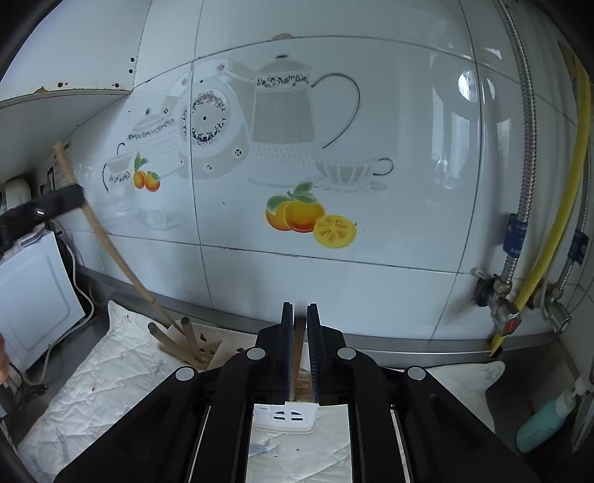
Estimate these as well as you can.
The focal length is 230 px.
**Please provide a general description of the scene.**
The view shows a kitchen corner with white wall tiles decorated with pictures of a teapot, a cup and fruit. Black gripper fingers extend over a white container with wooden utensils, which rests on a quilted white cloth. A yellow hose and braided metal hoses run down the wall on the right.

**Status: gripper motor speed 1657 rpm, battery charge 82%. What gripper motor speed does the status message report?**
1657 rpm

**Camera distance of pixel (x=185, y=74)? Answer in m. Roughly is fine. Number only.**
0.20

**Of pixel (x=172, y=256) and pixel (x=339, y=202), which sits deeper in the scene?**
pixel (x=172, y=256)

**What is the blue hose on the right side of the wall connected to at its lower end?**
The hose is yellow, not blue; its lower connection is unclear.

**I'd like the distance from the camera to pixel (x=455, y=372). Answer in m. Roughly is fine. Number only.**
0.24

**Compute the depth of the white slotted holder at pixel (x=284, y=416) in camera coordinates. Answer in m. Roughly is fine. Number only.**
0.23

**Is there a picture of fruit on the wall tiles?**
Yes, fruit is pictured on the wall tiles.

